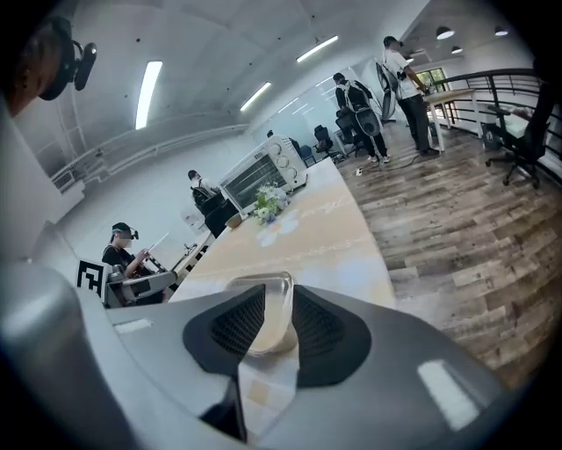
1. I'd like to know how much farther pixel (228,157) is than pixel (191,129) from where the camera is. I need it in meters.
1.15 metres
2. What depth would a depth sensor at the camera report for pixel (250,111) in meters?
4.13 metres
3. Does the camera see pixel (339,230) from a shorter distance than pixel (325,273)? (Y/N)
N
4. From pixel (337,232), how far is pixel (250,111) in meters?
5.78 metres
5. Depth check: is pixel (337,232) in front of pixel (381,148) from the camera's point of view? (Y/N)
Y
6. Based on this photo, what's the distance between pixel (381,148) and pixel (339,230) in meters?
2.55 metres
